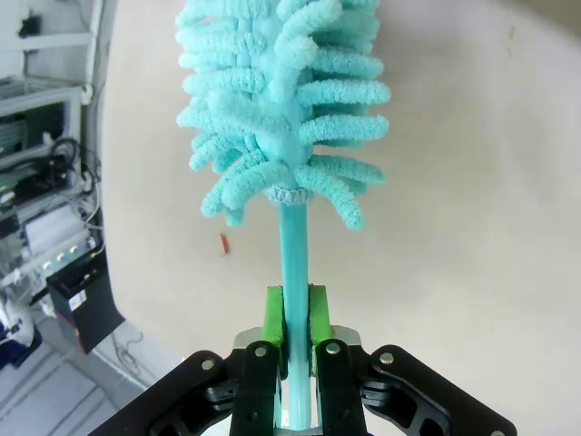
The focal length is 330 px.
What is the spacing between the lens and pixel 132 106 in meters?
0.266

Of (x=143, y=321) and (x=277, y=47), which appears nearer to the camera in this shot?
(x=277, y=47)

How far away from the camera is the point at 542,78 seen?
0.144 m

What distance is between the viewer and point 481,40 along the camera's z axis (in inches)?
5.97

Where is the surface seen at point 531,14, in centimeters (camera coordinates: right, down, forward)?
(14.4, -12.5, 13.0)

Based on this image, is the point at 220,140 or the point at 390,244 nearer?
the point at 220,140

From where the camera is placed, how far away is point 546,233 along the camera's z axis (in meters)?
0.179

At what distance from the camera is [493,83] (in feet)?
0.524

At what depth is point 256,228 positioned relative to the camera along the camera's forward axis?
0.871 feet

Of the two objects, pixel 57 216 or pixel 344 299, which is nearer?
pixel 344 299

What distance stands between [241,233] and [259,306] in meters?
0.075

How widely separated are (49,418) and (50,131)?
2.458 meters

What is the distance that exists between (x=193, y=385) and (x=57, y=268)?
7.074 feet

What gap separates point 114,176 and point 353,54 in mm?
299

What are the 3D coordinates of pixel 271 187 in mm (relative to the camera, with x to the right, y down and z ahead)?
(-7, -12, 107)

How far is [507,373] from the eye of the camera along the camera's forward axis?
0.229 m

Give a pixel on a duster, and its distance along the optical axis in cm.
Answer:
[272, 109], 9.3 cm

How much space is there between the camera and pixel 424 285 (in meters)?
0.230
